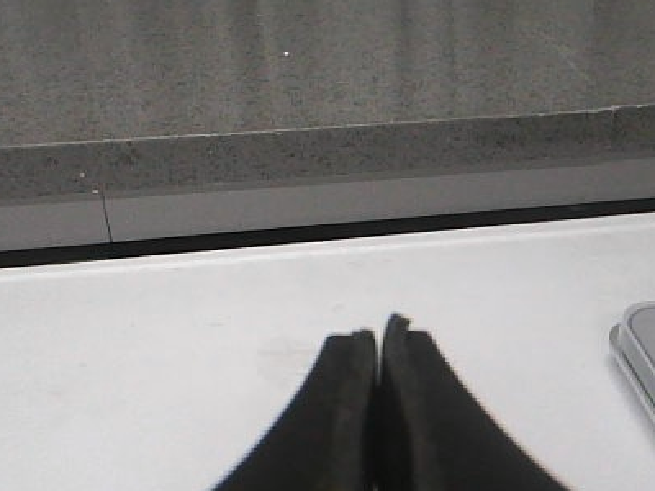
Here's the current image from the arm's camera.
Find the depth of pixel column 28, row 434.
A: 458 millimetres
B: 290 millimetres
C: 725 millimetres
A
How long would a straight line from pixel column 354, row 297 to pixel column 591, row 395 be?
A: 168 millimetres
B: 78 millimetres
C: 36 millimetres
A
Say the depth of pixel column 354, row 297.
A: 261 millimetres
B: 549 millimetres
B
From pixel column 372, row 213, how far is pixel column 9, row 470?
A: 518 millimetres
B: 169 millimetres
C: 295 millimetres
C
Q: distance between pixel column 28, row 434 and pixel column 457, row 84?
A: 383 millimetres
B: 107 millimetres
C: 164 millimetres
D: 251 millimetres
A
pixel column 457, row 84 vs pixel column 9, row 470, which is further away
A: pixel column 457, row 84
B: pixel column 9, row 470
A
